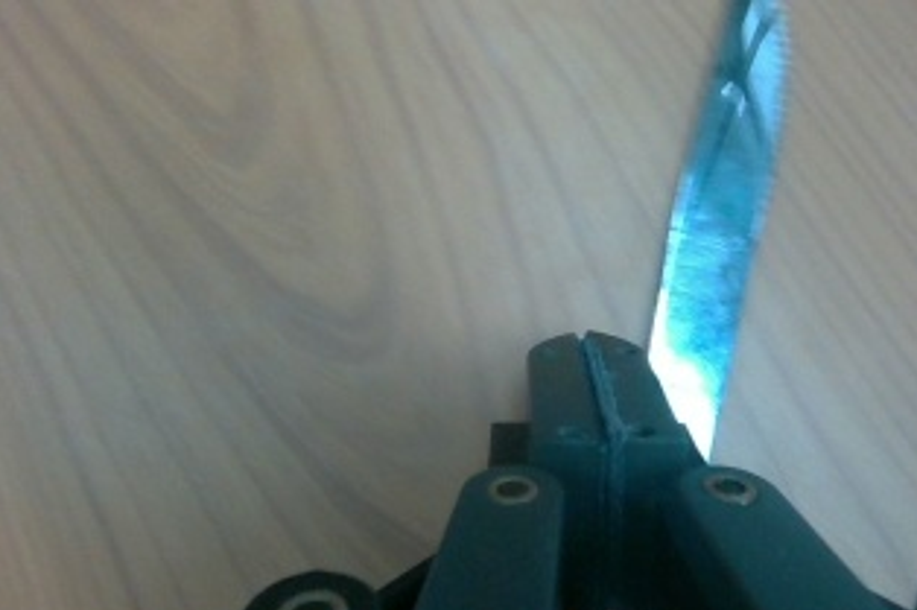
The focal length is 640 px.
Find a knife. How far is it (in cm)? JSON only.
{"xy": [731, 159], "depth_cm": 12.0}
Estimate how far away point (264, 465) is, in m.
0.114
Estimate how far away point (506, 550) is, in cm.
6.1
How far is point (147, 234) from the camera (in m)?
0.121
